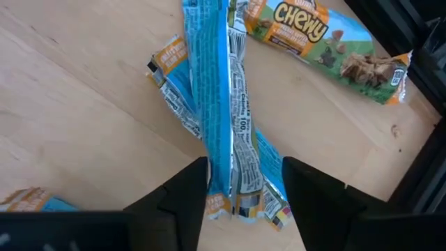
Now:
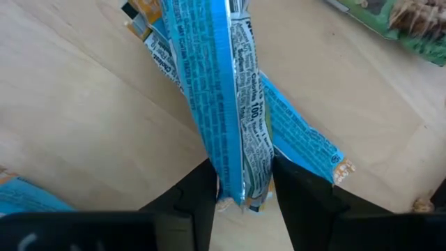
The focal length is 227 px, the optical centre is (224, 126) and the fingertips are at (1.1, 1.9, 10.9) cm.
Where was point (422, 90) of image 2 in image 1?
[372, 121]
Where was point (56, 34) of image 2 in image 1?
[87, 86]
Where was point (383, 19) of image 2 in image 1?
[335, 71]
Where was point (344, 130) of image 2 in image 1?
[311, 154]
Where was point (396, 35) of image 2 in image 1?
[347, 81]
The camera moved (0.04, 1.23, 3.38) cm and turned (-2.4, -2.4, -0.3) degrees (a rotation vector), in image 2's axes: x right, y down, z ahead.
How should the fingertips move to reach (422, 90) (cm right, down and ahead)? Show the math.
Same point in image 1: (372, 121)
Lens distortion: small
Without the rotation = (372, 121) rotated by (2.4, 2.4, 0.3) degrees = (386, 112)
Shift in x = 386 - 422 = -36 px
Pixels from centre = 386 - 224 = 162 px
Depth = (focal length · move right - pixels from centre · move ahead) / shift = (227 · 0.04 - 162 · 3.38) / (-36) = (9.08 - 547.56) / (-36) = -538.48 / (-36) = 15.0 cm
Right of the camera = (x - centre x) · depth / focal length = (422 - 224) · 15.0 / 227 = 13.1 cm
Down from the camera = (y - centre y) · depth / focal length = (90 - 126) · 15.0 / 227 = -2.4 cm
Offset = (right, down, depth) - fingertips = (13.1, -2.4, 15.0) - (1.1, 1.9, 10.9) = (12.0, -4.3, 4.1) cm
Would the fingertips close on that exact spot? no
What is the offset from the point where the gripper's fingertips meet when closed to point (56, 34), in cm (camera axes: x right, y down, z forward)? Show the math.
Same point in image 1: (87, 86)
Lens distortion: small
Without the rotation = (87, 86) rotated by (2.4, 2.4, 0.3) degrees = (99, 77)
Shift in x = 99 - 56 = 43 px
Pixels from centre = 99 - 224 = -125 px
Depth = (focal length · move right - pixels from centre · move ahead) / shift = (227 · 0.04 - (-125) · 3.38) / 43 = (9.08 - (-422.5)) / 43 = 431.58 / 43 = 10.0 cm
Right of the camera = (x - centre x) · depth / focal length = (56 - 224) · 10.0 / 227 = -7.4 cm
Down from the camera = (y - centre y) · depth / focal length = (34 - 126) · 10.0 / 227 = -4.1 cm
Offset = (right, down, depth) - fingertips = (-7.4, -4.1, 10.0) - (1.1, 1.9, 10.9) = (-8.5, -6.0, -0.9) cm
Would the fingertips close on that exact spot? no
